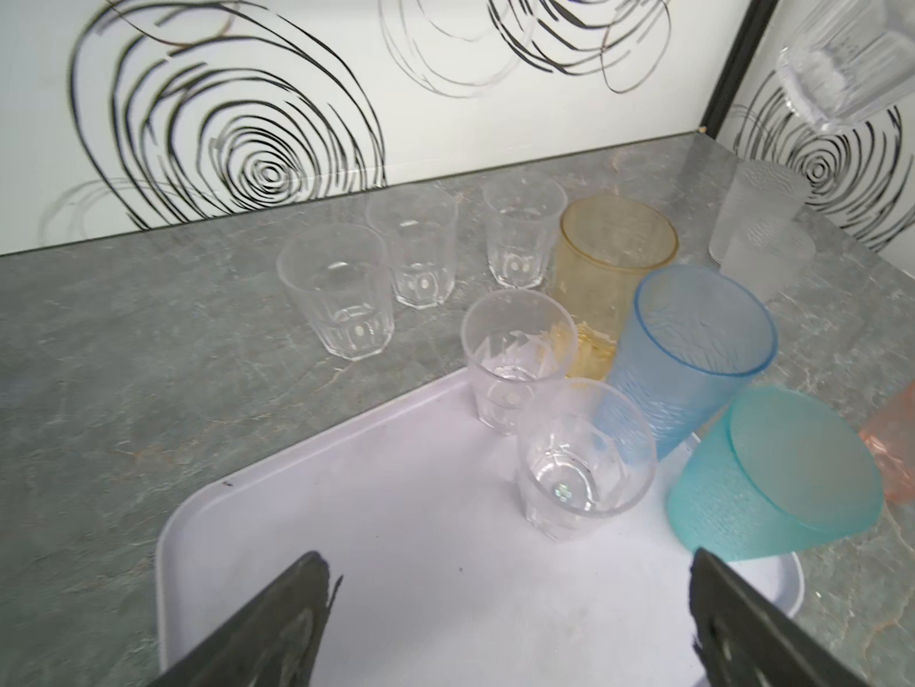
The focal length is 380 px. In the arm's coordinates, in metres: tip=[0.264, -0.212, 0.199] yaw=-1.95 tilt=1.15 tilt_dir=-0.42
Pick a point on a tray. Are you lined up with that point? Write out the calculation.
Tray: pixel (469, 602)
Spot straight below the gripper: (479, 640)
Gap right in the image ≈ -0.006 m
Gap up in the image ≈ 0.019 m
Image right, in the arm's axes = (cos(yaw), sin(yaw)) = (cos(-1.95), sin(-1.95)) = (-0.370, -0.929)
Image up, in the arm's axes = (-sin(yaw), cos(yaw)) = (0.929, -0.370)
Move = gap right × image right + gap up × image up = -0.006 × (-0.370, -0.929) + 0.019 × (0.929, -0.370) = (0.020, -0.001) m
Target = tip + move = (0.264, -0.212) + (0.020, -0.001) = (0.284, -0.213) m
Length of the move = √(0.020² + (-0.001)²) = 0.02002 m
Lined up (within 0.02 m)? 0.02002 ≥ 0.02, so no
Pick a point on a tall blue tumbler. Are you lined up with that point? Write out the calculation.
Tall blue tumbler: pixel (687, 385)
Spot straight below the gripper: (479, 640)
Gap right in the image ≈ 0.108 m
Gap up in the image ≈ 0.100 m
Image right, in the arm's axes = (cos(yaw), sin(yaw)) = (cos(-1.95), sin(-1.95)) = (-0.370, -0.929)
Image up, in the arm's axes = (-sin(yaw), cos(yaw)) = (0.929, -0.370)
Move = gap right × image right + gap up × image up = 0.108 × (-0.370, -0.929) + 0.100 × (0.929, -0.370) = (0.053, -0.137) m
Target = tip + move = (0.264, -0.212) + (0.053, -0.137) = (0.317, -0.349) m
Length of the move = √(0.053² + (-0.137)²) = 0.147 m
Lined up (within 0.02 m)? 0.147 ≥ 0.02, so no
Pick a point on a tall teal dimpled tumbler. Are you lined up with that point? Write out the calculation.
Tall teal dimpled tumbler: pixel (778, 488)
Spot straight below the gripper: (479, 640)
Gap right in the image ≈ 0.145 m
Gap up in the image ≈ 0.050 m
Image right, in the arm's axes = (cos(yaw), sin(yaw)) = (cos(-1.95), sin(-1.95)) = (-0.370, -0.929)
Image up, in the arm's axes = (-sin(yaw), cos(yaw)) = (0.929, -0.370)
Move = gap right × image right + gap up × image up = 0.145 × (-0.370, -0.929) + 0.050 × (0.929, -0.370) = (-0.007, -0.153) m
Target = tip + move = (0.264, -0.212) + (-0.007, -0.153) = (0.257, -0.365) m
Length of the move = √((-0.007)² + (-0.153)²) = 0.153 m
Lined up (within 0.02 m)? 0.153 ≥ 0.02, so no
